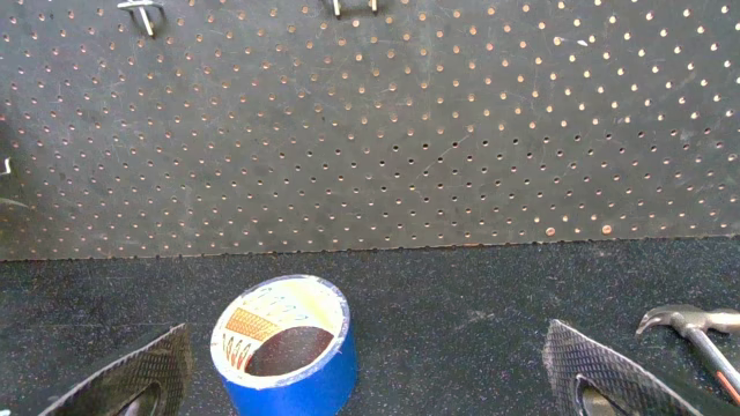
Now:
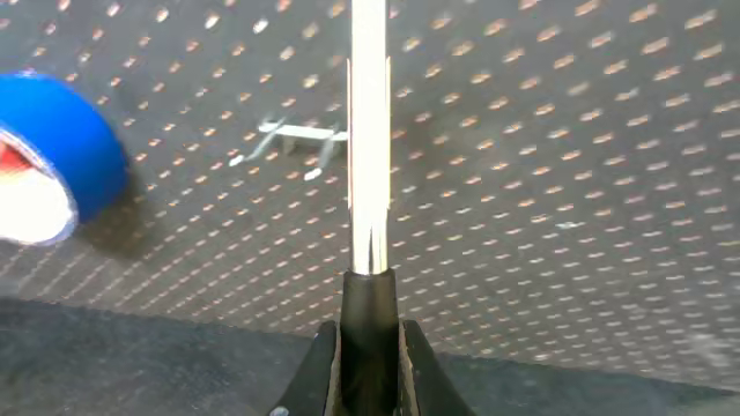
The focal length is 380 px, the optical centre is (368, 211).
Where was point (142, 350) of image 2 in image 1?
[214, 276]
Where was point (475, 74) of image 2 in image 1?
out of view
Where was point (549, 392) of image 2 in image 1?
[626, 258]
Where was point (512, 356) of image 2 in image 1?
[578, 235]
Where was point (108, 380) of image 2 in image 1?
[184, 298]
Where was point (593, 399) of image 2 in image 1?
[676, 258]
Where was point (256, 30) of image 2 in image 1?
out of view
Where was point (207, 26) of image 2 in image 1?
out of view
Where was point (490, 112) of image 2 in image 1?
out of view
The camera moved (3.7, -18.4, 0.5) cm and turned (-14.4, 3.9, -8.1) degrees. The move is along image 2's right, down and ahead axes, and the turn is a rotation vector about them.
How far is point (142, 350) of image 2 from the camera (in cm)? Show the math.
In image 1: (214, 276)
Lens distortion: small
Without the rotation = (214, 276) rotated by (14.4, -3.9, 8.1) degrees = (183, 156)
Shift in y = 156 - 350 = -194 px
Pixels from centre = 156 - 211 = -55 px
Depth = (focal length * move down - pixels from centre * move ahead) / shift = (380 * (-18.4) - (-55) * 0.5) / (-194) = (-6992 - (-27.5)) / (-194) = -6964.5 / (-194) = 35.9 cm
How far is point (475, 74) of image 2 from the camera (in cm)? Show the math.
In image 1: out of view, so can't triangulate
Depth: about 19.6 cm
